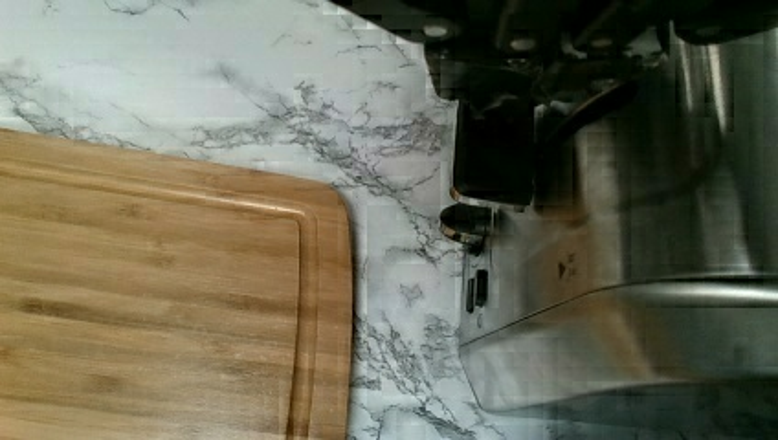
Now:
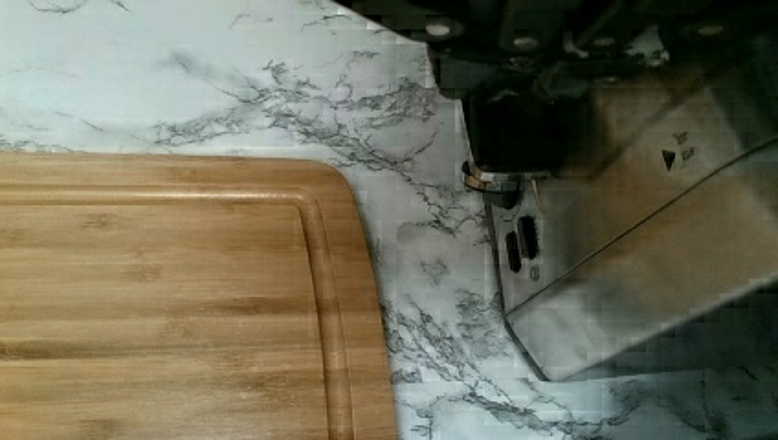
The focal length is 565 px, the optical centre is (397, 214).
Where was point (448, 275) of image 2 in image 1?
[422, 300]
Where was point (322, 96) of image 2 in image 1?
[341, 120]
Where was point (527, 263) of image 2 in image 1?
[477, 309]
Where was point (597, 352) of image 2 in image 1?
[513, 401]
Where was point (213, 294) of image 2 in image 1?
[214, 287]
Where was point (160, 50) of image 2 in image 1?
[208, 59]
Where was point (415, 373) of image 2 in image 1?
[376, 381]
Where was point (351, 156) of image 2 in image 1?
[357, 179]
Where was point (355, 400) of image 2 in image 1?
[315, 397]
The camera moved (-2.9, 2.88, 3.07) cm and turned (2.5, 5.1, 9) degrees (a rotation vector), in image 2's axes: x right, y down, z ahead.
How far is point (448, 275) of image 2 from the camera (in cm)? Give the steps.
Match in image 1: (422, 300)
Lens distortion: small
Without the rotation = (422, 300) rotated by (-2.5, -5.1, -9) degrees = (387, 324)
Shift in x = 387 − 448 = -61 px
Pixels from centre = 387 − 397 = -10 px
Depth = (focal length × move right − pixels from centre × move ahead) / shift = (565 × (-2.9) − (-10) × 3.07) / (-61) = (-1638.5 − (-30.7)) / (-61) = -1607.8 / (-61) = 26.4 cm
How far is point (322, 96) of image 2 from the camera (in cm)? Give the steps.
Match in image 1: (341, 120)
Lens distortion: small
Without the rotation = (341, 120) rotated by (-2.5, -5.1, -9) degrees = (278, 158)
Shift in y = 158 − 96 = 62 px
Pixels from centre = 158 − 214 = -56 px
Depth = (focal length × move down − pixels from centre × move ahead) / shift = (565 × 2.88 − (-56) × 3.07) / 62 = (1627.2 − (-171.92)) / 62 = 1799.12 / 62 = 29.0 cm
